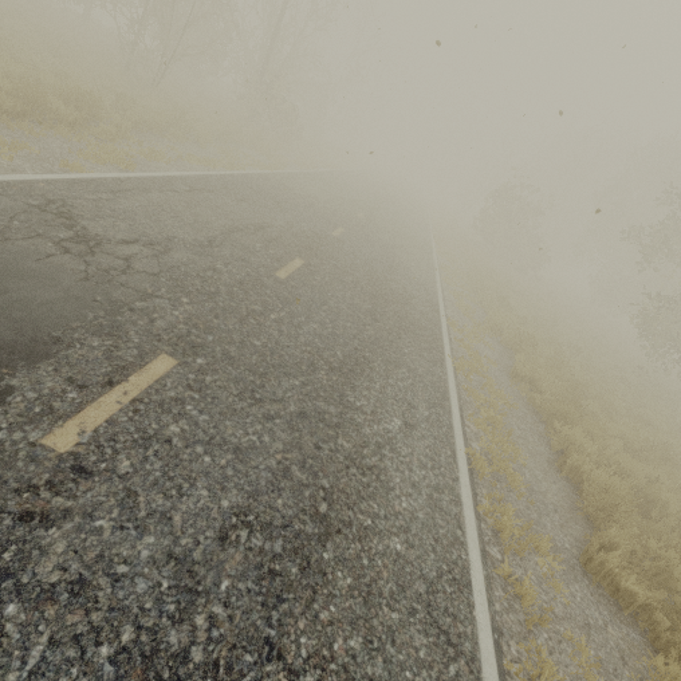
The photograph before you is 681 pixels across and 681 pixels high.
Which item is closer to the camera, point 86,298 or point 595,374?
point 86,298

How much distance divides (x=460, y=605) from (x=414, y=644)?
2.39 ft

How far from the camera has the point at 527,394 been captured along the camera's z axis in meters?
9.82

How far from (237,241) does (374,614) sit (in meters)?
6.49

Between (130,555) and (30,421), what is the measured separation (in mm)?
1219

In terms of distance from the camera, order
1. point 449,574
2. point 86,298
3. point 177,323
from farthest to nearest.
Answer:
point 177,323, point 86,298, point 449,574

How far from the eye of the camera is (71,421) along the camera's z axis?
10.4 ft

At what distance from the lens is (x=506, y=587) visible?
4.32m

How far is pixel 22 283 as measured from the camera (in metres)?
4.18

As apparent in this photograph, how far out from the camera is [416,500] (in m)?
4.48

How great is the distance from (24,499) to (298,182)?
51.3ft

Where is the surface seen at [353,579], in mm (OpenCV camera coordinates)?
(100, 1839, 3301)

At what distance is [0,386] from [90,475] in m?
0.98

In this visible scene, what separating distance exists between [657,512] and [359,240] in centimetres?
976

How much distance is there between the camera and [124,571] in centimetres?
254

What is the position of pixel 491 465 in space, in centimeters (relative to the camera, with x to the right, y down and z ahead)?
(217, 179, 611)

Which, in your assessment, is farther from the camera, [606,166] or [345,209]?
[606,166]

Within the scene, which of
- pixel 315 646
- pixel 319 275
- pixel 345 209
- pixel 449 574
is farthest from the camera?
pixel 345 209

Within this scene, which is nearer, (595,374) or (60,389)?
(60,389)

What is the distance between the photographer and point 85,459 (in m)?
2.99

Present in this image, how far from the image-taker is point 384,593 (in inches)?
132

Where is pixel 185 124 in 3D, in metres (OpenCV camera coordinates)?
(-5.03, -7.06, 14.07)

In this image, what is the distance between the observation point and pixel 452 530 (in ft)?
14.5
